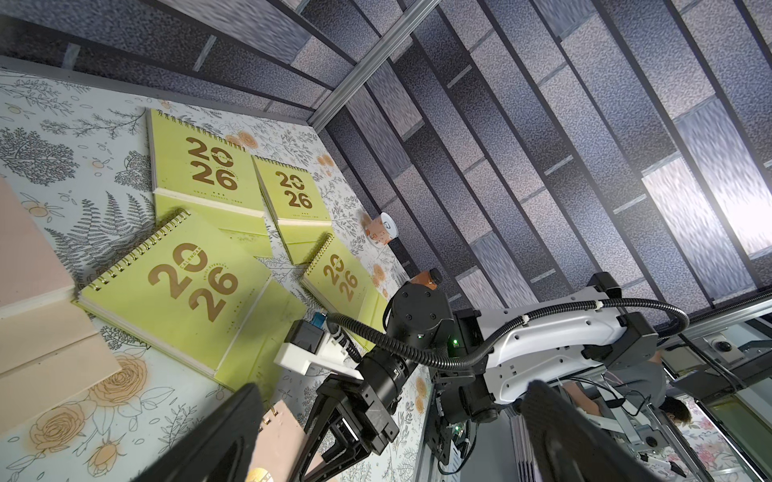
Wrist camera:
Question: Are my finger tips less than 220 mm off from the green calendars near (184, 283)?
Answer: no

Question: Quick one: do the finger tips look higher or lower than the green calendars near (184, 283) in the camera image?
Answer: lower

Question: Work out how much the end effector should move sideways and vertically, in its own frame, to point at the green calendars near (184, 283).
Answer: left: 238 mm, down: 97 mm

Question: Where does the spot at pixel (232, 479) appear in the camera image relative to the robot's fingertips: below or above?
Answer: below

